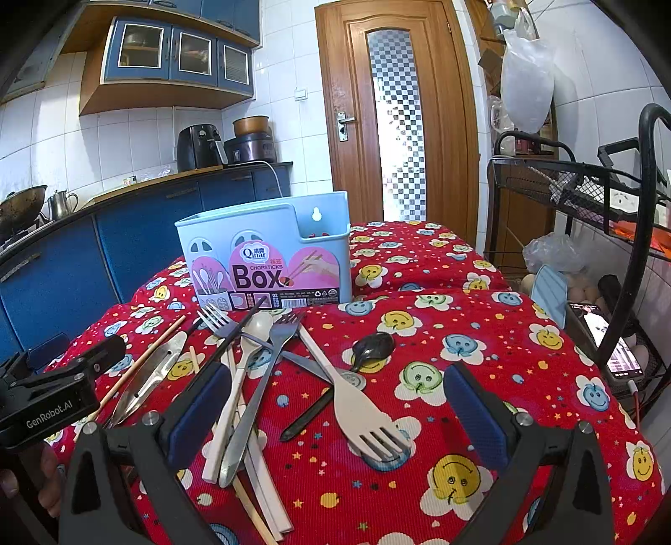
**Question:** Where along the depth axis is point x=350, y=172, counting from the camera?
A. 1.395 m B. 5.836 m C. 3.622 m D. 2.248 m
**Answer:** A

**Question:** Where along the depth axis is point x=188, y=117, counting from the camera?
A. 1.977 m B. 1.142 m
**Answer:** B

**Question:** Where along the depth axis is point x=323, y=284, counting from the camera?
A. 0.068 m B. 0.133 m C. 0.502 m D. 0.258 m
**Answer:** D

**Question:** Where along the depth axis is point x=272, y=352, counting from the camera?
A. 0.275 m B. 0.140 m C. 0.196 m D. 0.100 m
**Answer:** C

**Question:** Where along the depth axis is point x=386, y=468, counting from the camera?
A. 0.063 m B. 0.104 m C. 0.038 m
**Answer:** B

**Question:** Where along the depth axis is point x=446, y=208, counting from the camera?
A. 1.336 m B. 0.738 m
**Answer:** A

